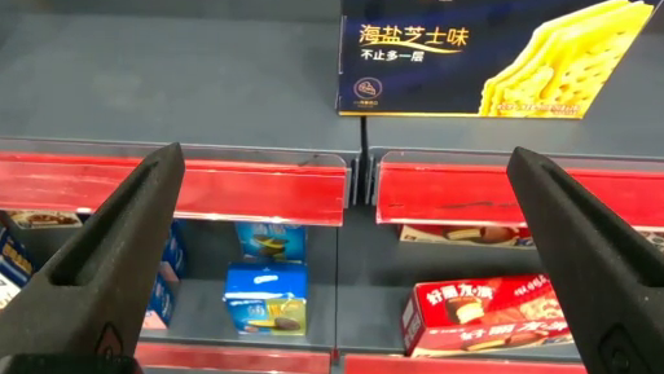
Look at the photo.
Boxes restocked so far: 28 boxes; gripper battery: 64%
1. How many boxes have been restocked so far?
28 boxes
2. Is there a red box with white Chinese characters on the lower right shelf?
yes, there is
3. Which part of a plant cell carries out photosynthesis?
the chloroplast
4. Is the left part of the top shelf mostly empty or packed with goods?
mostly empty
5. Checking: how far is the dark box at (x=496, y=30) from the point at (x=601, y=353)?
18.0 centimeters
6. How far does the point at (x=466, y=132) lie from the point of view of this shot?
26.2 centimeters
7. How far off is the point at (x=625, y=269) from whoever took this picture?
8.4 centimeters
8. Identify whichever of the point at (x=601, y=353) and the dark box at (x=496, y=30) lies farther from the camera.
the dark box at (x=496, y=30)
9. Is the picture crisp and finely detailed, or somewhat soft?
somewhat soft
